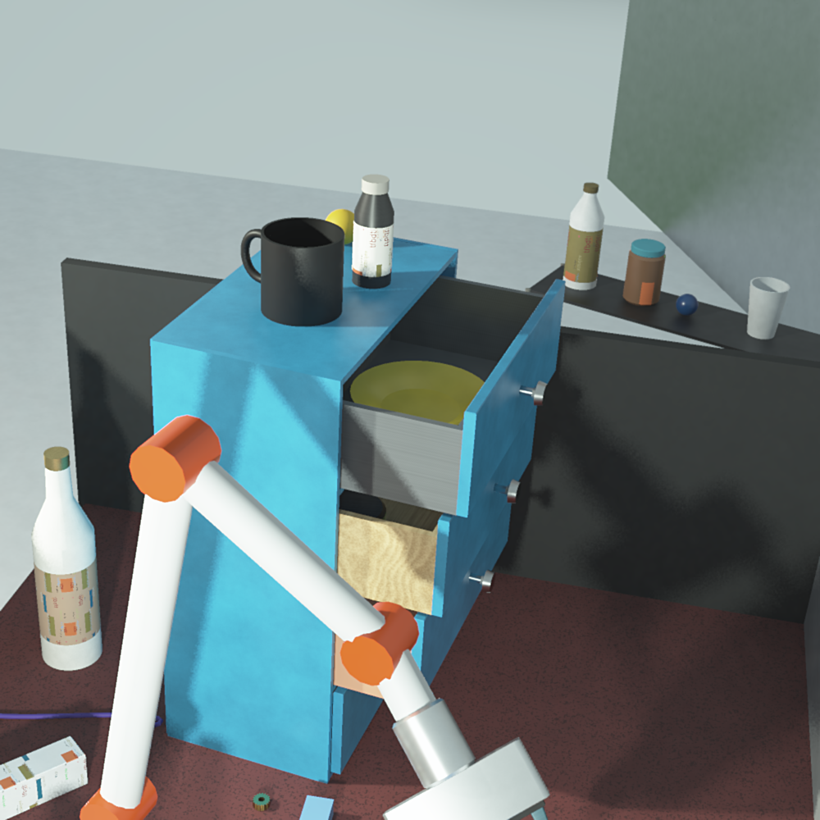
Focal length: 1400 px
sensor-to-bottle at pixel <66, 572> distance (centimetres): 171
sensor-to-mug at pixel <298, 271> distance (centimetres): 145
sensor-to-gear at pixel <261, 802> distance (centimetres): 159
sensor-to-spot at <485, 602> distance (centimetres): 196
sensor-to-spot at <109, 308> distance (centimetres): 196
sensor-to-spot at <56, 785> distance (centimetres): 159
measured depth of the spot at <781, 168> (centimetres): 478
